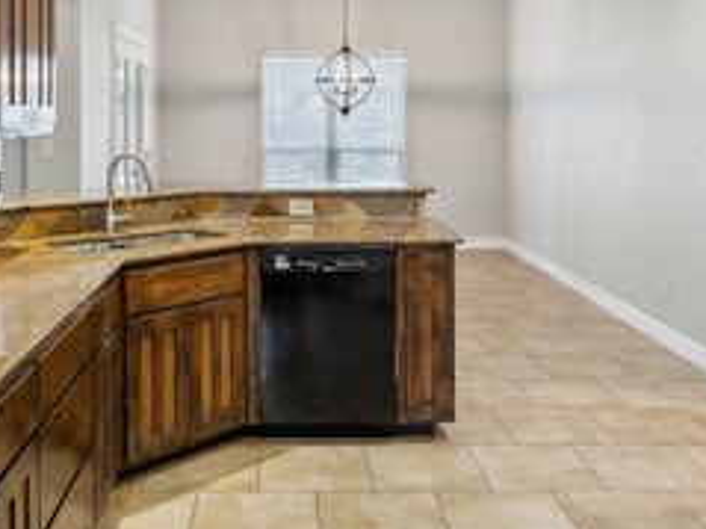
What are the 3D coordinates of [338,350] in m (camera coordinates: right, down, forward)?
(-0.06, 0.36, 4.27)

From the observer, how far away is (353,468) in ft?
13.2

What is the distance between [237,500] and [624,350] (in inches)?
120

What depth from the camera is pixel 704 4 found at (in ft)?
17.0

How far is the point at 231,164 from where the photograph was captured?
1063cm

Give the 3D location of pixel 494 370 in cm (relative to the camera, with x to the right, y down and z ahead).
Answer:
(83, 59, 552)

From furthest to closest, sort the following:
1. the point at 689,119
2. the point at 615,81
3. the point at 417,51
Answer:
the point at 417,51, the point at 615,81, the point at 689,119

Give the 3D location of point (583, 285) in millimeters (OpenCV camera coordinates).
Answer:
(1882, 148, 7643)

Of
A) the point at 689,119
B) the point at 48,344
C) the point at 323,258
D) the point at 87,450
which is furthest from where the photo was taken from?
the point at 689,119

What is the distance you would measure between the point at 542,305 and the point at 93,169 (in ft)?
11.4

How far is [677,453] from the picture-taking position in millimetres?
4107

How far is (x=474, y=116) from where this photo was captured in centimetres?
1041

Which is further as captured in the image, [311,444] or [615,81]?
[615,81]

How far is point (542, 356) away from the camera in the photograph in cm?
580

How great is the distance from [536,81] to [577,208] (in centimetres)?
185

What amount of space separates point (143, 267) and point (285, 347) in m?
0.82

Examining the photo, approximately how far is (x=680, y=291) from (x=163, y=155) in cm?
655

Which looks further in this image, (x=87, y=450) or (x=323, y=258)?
(x=323, y=258)

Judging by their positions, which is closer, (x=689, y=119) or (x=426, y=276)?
(x=426, y=276)

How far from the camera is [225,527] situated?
3477 mm

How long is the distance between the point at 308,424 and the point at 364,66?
21.6ft

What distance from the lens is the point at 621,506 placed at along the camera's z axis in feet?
11.8

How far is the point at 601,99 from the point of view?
704 cm
